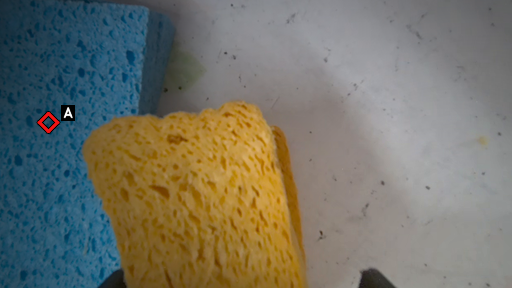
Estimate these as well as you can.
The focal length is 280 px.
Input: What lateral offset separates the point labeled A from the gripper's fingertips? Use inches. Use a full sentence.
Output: With respect to the gripper tips, the lateral displacement of the point labeled A is 3.2in to the left.
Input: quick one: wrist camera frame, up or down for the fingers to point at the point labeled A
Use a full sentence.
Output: To face the point labeled A head-on, the arm should shift in its camera frame up.
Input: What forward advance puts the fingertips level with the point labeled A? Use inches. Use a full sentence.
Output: The along-axis distance from the fingertips to the point labeled A works out to 1.8in.
